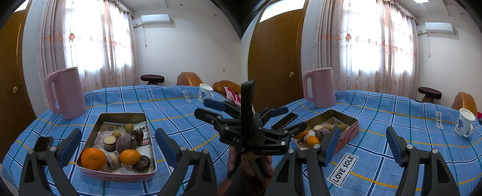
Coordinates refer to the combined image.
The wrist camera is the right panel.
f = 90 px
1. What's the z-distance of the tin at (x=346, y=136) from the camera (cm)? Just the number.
24.8
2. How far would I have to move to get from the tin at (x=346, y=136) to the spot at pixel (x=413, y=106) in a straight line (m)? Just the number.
0.326
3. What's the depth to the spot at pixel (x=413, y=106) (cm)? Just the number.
38.9
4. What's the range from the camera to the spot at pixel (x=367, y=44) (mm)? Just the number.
1135
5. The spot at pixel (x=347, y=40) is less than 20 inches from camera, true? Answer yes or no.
No
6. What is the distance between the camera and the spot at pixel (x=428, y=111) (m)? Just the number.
0.348
